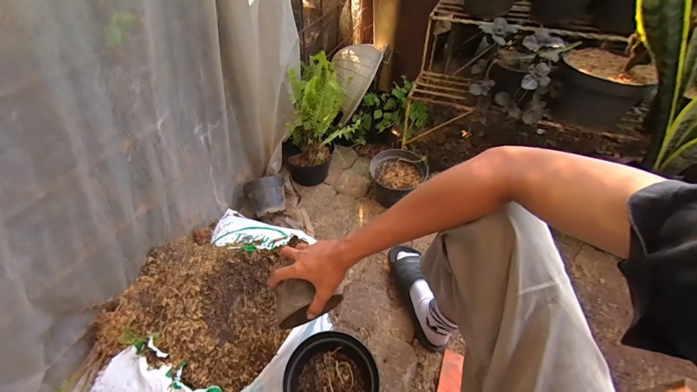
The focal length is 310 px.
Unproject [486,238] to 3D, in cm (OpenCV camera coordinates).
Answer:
(16.9, 5.2, 38.3)

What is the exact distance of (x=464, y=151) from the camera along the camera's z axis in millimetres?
1306

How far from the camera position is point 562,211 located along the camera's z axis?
0.30 meters

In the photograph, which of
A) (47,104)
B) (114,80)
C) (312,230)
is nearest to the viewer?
(47,104)

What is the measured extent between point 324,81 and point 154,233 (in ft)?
1.90

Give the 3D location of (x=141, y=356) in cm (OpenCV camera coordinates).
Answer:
(-38.8, 30.0, 58.8)

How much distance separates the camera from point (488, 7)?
3.412 ft

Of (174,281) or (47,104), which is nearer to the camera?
(47,104)

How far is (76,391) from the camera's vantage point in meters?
0.58

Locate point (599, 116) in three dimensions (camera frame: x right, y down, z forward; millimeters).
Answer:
(666, -212, 835)

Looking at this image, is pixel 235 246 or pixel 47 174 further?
pixel 235 246

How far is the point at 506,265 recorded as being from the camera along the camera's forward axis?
1.228ft

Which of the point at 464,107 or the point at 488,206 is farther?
the point at 464,107

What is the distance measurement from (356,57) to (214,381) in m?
1.04

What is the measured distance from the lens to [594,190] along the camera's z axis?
0.27 m

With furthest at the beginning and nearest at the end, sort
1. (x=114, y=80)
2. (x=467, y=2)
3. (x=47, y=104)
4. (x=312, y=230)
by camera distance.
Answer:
1. (x=467, y=2)
2. (x=312, y=230)
3. (x=114, y=80)
4. (x=47, y=104)

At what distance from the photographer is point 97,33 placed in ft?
1.59

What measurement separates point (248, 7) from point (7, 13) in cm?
36.8

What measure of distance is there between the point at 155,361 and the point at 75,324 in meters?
0.19

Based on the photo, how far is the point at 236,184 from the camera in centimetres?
97.4

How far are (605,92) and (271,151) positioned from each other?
897mm

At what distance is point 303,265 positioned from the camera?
1.642ft

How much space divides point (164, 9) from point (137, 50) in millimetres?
90
